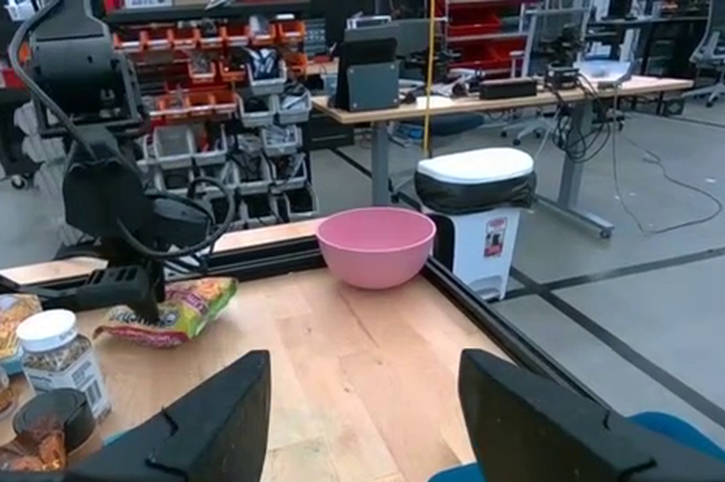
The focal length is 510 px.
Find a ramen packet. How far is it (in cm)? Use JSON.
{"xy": [196, 297], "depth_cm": 56.3}
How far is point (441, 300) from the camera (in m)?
0.608
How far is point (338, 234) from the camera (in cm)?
67.1
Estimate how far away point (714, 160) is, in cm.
366.4
